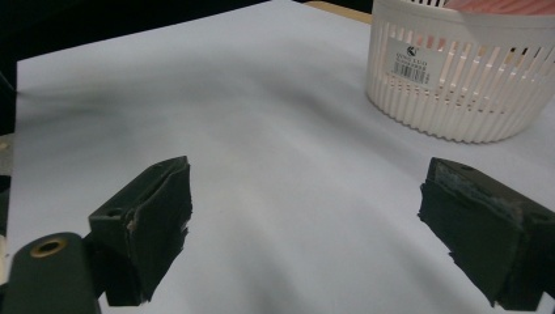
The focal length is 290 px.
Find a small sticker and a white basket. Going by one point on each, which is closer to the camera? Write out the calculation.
Small sticker: at (415, 62), depth ≈ 21.5 cm
White basket: at (461, 66), depth ≈ 19.5 cm
Compare the depths: 19.5 < 21.5
Closer to the camera: white basket
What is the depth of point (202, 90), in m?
0.33
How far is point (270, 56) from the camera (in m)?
0.39
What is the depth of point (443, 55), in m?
0.20
